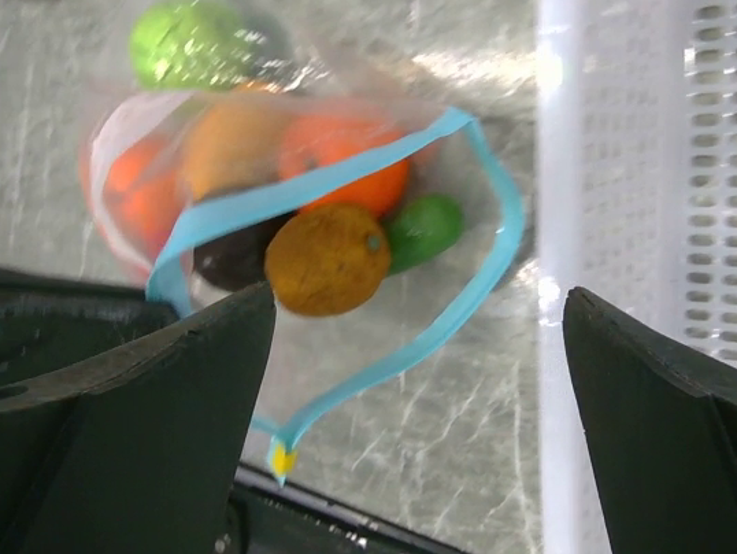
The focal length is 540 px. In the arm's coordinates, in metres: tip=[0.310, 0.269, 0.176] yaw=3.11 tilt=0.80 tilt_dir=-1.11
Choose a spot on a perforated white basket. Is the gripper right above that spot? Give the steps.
Perforated white basket: pixel (702, 44)
Spot straight below the gripper: (559, 216)
Error right in the image ≈ 0.063 m
Error up in the image ≈ 0.084 m
Image right, in the arm's axes = (cos(yaw), sin(yaw)) = (cos(3.11), sin(3.11)) = (-1.000, 0.032)
Image up, in the arm's axes = (-sin(yaw), cos(yaw)) = (-0.032, -1.000)
Move = error right × image right + error up × image up = 0.063 × (-1.000, 0.032) + 0.084 × (-0.032, -1.000) = (-0.066, -0.082) m
New position = tip + move = (0.310, 0.269) + (-0.066, -0.082) = (0.244, 0.187) m
Distance to move = √((-0.066)² + (-0.082)²) = 0.105 m
Lined up (within 0.02 m)? 0.105 ≥ 0.02, so no
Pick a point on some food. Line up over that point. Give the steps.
Food: pixel (328, 259)
Spot straight below the gripper: (559, 216)
Error right in the image ≈ -0.088 m
Error up in the image ≈ -0.014 m
Image right, in the arm's axes = (cos(yaw), sin(yaw)) = (cos(3.11), sin(3.11)) = (-1.000, 0.032)
Image up, in the arm's axes = (-sin(yaw), cos(yaw)) = (-0.032, -1.000)
Move = error right × image right + error up × image up = -0.088 × (-1.000, 0.032) + (-0.014) × (-0.032, -1.000) = (0.088, 0.011) m
New position = tip + move = (0.310, 0.269) + (0.088, 0.011) = (0.398, 0.280) m
Distance to move = √(0.088² + 0.011²) = 0.089 m
Already lined up (within 0.02 m)? 0.089 ≥ 0.02, so no
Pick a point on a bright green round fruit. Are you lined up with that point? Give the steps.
Bright green round fruit: pixel (191, 44)
Spot straight below the gripper: (559, 216)
Error right in the image ≈ -0.202 m
Error up in the image ≈ 0.096 m
Image right, in the arm's axes = (cos(yaw), sin(yaw)) = (cos(3.11), sin(3.11)) = (-1.000, 0.032)
Image up, in the arm's axes = (-sin(yaw), cos(yaw)) = (-0.032, -1.000)
Move = error right × image right + error up × image up = -0.202 × (-1.000, 0.032) + 0.096 × (-0.032, -1.000) = (0.199, -0.102) m
New position = tip + move = (0.310, 0.269) + (0.199, -0.102) = (0.509, 0.167) m
Distance to move = √(0.199² + (-0.102)²) = 0.224 m
Lined up (within 0.02 m)? 0.224 ≥ 0.02, so no
